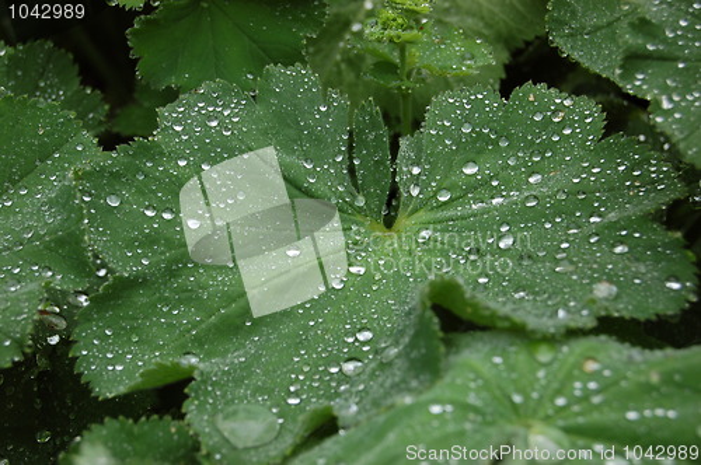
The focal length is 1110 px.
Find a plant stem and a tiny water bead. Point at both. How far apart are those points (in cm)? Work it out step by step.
Plant stem: pixel (404, 91), depth ≈ 20.8 cm
Tiny water bead: pixel (247, 425), depth ≈ 16.6 cm
Gap in the image plane ≈ 6.1 cm
Depth gap = 20.8 − 16.6 = 4.2 cm
Distance = √(gap in the image plane² + depth gap²) = √(6.1² + 4.2²) = 7.4 cm
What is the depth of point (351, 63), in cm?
24.0
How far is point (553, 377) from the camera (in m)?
0.156
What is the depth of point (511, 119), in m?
0.192
